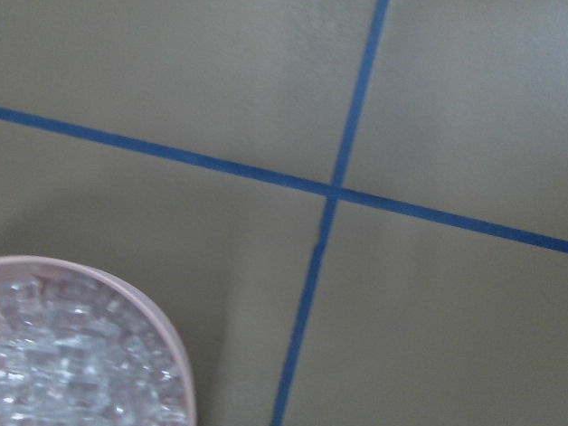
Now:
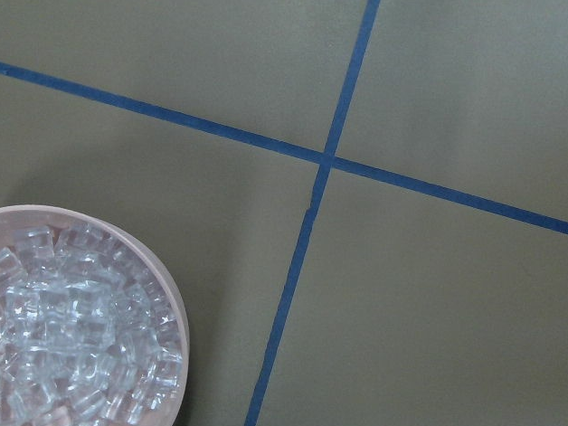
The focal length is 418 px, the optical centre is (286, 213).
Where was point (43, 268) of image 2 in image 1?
[29, 323]
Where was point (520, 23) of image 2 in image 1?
[523, 48]
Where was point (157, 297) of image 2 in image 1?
[157, 349]
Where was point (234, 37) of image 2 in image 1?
[232, 69]
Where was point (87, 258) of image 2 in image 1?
[77, 309]
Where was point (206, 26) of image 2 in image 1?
[203, 59]
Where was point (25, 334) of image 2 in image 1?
[7, 399]
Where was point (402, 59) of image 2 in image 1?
[407, 86]
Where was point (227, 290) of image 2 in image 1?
[232, 337]
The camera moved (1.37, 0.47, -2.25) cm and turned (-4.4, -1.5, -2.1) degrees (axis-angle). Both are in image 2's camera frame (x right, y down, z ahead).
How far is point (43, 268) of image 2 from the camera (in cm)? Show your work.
In image 1: (29, 323)
Lens distortion: small
With the camera's turn undone = (29, 323) rotated by (4.4, 1.5, 2.1) degrees = (45, 279)
Shift in y = 279 - 268 = 11 px
Pixels from centre = 279 - 213 = 66 px
Depth = (focal length * move down - pixels from centre * move ahead) / shift = (418 * 0.47 - 66 * (-2.25)) / 11 = (196.46 - (-148.5)) / 11 = 344.96 / 11 = 31.4 cm
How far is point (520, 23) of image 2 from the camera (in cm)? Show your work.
In image 1: (523, 48)
Lens distortion: small
With the camera's turn undone = (523, 48) rotated by (4.4, 1.5, 2.1) degrees = (553, 16)
Shift in x = 553 - 520 = 33 px
Pixels from centre = 553 - 286 = 267 px
Depth = (focal length * move right - pixels from centre * move ahead) / shift = (418 * 1.37 - 267 * (-2.25)) / 33 = (572.66 - (-600.75)) / 33 = 1173.41 / 33 = 35.6 cm
